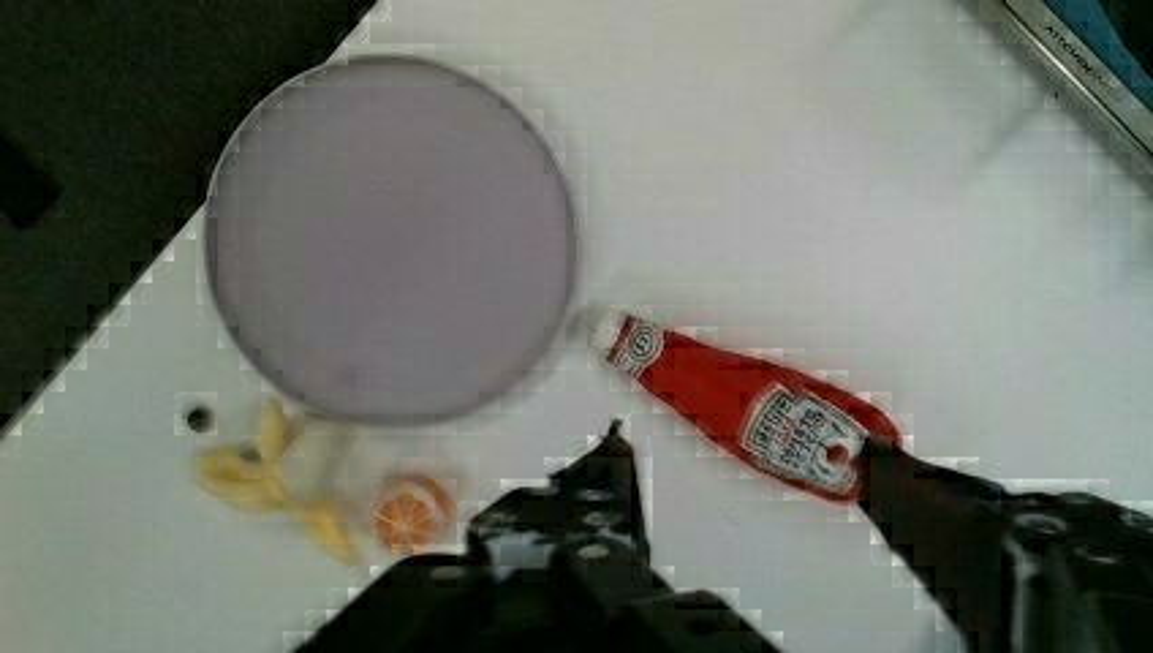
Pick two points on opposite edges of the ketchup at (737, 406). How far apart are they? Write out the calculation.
Actual size ~ 5.8 cm
Edge pixels: (722, 443), (757, 361)
Size in pixels = sqrt((757 - 722)**2 + (443 - 361)**2) = 89 px
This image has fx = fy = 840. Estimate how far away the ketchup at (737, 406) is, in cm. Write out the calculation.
Distance from the camera = focal length * actual size / size in pixels = 840 * 5.8 / 89 = 54.7 cm
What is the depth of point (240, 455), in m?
0.571
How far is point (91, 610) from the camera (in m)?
0.567
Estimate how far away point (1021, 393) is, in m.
0.591
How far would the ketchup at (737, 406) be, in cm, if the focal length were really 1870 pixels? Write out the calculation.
Distance from the camera = focal length * actual size / size in pixels = 1870 * 5.8 / 89 = 121.9 cm
